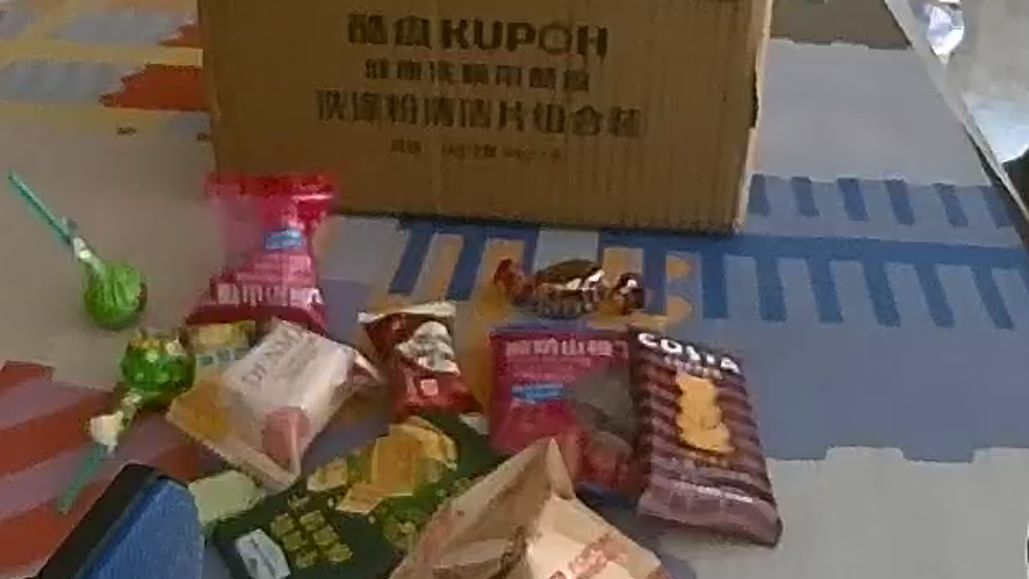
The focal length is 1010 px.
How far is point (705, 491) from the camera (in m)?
0.273
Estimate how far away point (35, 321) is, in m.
0.323
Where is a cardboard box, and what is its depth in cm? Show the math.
Location: (483, 23)
Edge pixels: (197, 1), (767, 34)
Span in pixels = √((767 − 197)² + (34 − 1)²) = 571 px
True span ≈ 22.2 cm
Depth = focal length × true span ÷ span in pixels = 1010 × 22.2 ÷ 571 = 39.3 cm
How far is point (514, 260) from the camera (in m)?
0.399
